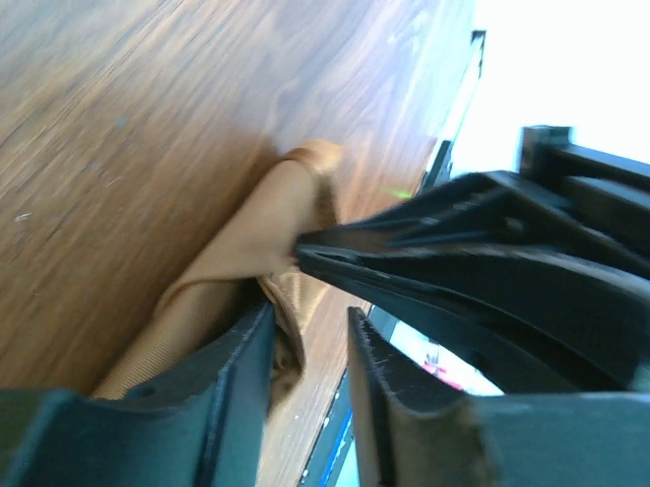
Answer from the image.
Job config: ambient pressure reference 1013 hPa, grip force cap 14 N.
Depth check: which is nearer the camera, the spot at pixel column 479, row 333 or the spot at pixel column 559, row 312?
The spot at pixel column 559, row 312

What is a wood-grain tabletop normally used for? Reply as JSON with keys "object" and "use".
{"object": "wood-grain tabletop", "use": "holding items and providing a flat surface to work on"}

Is it the case that the spot at pixel column 284, row 100 lies farther from the camera than the spot at pixel column 177, row 180? (Y/N)
Y

camera to the spot at pixel column 477, row 367 distance pls
Approximately 11.9 centimetres

Depth estimate for the cloth at pixel column 234, row 254, please.
Approximately 13.9 centimetres

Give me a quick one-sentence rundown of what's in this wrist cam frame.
A tan piece of fabric lies bunched up on a brown wood-grain surface, with black gripper-like fingers touching it from the right and dark ridged jaws along the bottom edge.

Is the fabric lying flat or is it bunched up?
Bunched up and folded

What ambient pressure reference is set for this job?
The ambient pressure reference is set to 1013 hPa.

